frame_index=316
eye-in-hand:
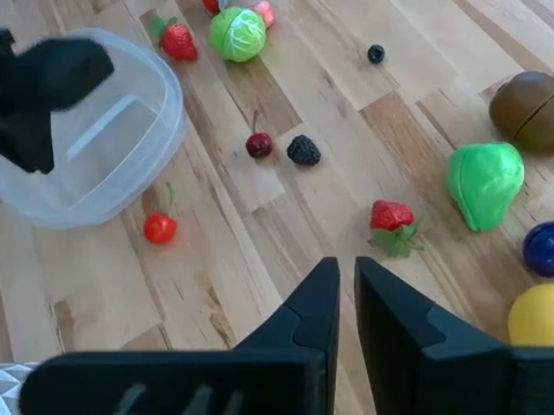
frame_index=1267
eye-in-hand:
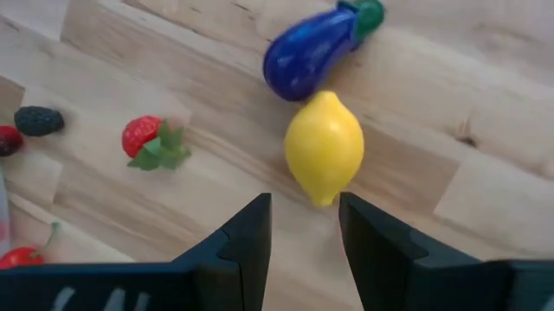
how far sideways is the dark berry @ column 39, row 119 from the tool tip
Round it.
left by 19cm
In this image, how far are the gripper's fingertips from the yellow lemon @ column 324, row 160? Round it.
approx. 4cm
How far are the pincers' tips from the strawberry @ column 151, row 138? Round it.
approx. 12cm
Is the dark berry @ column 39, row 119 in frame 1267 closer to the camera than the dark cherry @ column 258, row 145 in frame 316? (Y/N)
Y
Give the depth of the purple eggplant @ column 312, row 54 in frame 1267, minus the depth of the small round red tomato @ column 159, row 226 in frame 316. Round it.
-15cm
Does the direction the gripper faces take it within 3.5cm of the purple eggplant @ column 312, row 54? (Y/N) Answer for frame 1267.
N
